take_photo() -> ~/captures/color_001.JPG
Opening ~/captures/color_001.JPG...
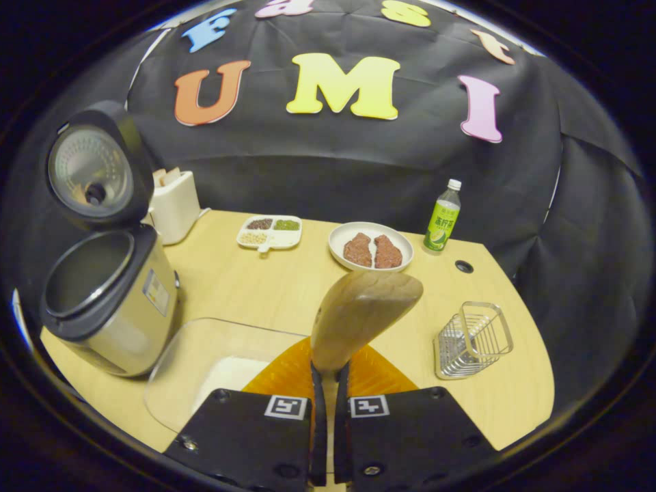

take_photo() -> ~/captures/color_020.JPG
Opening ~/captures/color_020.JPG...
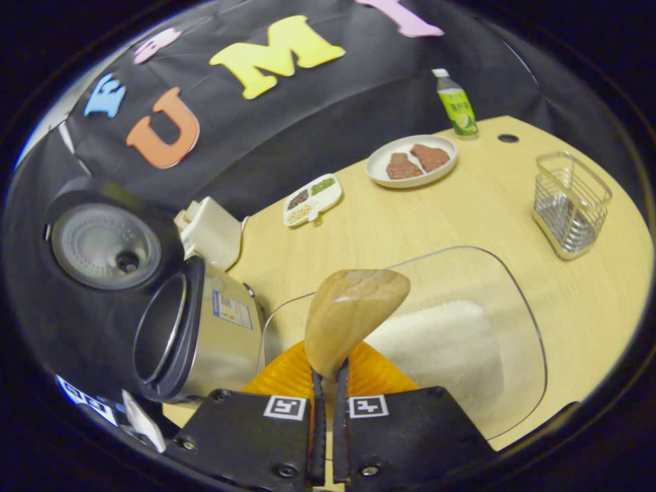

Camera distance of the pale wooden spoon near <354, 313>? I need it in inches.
The pale wooden spoon near <354, 313> has a depth from the camera of 3.0 inches.

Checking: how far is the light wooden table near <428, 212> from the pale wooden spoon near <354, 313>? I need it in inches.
In the real scene, the light wooden table near <428, 212> and the pale wooden spoon near <354, 313> are separated by 12.3 inches, point to point.

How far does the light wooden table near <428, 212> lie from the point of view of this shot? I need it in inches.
The light wooden table near <428, 212> has a depth from the camera of 13.0 inches.

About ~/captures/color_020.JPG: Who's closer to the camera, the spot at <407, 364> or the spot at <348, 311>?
Of the spot at <407, 364> and the spot at <348, 311>, the lower depth value goes to the spot at <348, 311>.

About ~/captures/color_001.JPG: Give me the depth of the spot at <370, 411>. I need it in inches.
The depth at the spot at <370, 411> is 2.2 inches.

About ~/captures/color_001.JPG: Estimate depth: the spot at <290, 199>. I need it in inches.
The range from the camera to the spot at <290, 199> is 28.5 inches.

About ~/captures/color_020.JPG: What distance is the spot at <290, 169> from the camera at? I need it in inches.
The range from the camera to the spot at <290, 169> is 26.2 inches.

